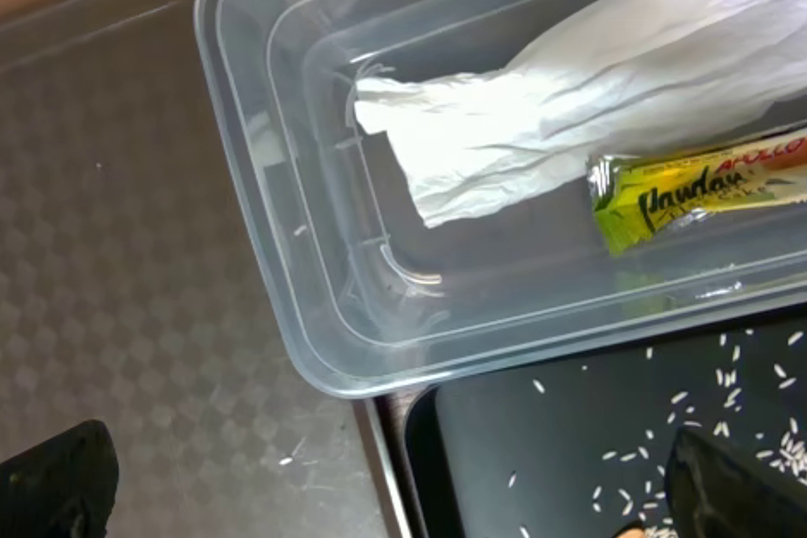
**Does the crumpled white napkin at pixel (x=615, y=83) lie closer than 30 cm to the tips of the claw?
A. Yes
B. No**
A. Yes

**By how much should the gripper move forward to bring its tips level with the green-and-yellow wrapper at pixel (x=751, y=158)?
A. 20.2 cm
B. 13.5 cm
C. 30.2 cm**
B. 13.5 cm

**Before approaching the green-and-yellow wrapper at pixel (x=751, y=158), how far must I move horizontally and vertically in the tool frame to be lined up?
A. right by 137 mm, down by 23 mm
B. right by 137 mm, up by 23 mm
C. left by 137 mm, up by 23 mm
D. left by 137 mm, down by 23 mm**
B. right by 137 mm, up by 23 mm

